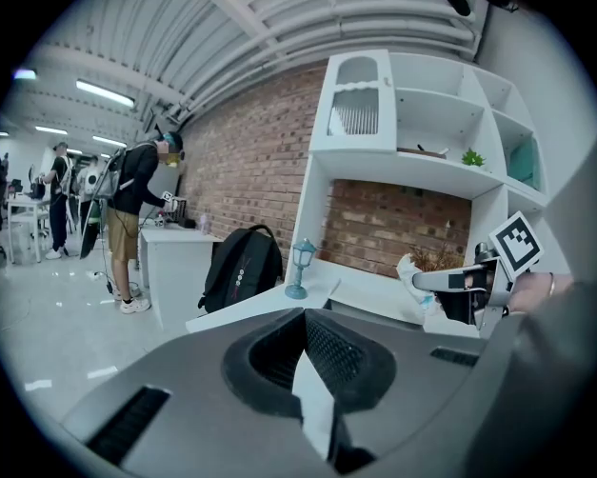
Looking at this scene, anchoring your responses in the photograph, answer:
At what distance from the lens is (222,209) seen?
1.178 metres

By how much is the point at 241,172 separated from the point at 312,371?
1.274 metres

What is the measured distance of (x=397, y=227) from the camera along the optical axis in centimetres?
60.9

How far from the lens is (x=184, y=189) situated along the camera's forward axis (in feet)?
5.273

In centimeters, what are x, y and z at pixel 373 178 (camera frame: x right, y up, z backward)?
(33.6, 27.2, -57.1)

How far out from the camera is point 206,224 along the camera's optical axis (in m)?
1.186

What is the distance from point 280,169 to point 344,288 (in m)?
0.842

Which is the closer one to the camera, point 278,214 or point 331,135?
point 331,135

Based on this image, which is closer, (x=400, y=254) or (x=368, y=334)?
(x=368, y=334)

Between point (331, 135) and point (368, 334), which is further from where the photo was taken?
point (331, 135)

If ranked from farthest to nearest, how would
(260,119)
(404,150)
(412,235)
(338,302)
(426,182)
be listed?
1. (260,119)
2. (412,235)
3. (426,182)
4. (404,150)
5. (338,302)

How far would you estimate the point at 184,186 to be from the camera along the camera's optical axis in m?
1.620

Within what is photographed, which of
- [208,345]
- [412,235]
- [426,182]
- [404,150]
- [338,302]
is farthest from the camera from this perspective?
[412,235]

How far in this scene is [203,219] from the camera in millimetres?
1163

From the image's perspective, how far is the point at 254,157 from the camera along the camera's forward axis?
1.019 meters

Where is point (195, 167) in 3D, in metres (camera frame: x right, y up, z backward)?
(-1.298, 0.904, -1.484)

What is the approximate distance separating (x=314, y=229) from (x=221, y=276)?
0.485m

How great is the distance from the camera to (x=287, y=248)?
0.887 metres

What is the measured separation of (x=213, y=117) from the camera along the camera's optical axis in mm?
1405

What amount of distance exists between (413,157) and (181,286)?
1.449m

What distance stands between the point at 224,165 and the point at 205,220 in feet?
1.804

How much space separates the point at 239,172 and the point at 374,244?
3.703ft

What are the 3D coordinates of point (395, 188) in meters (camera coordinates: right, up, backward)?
(0.480, 0.253, -0.608)
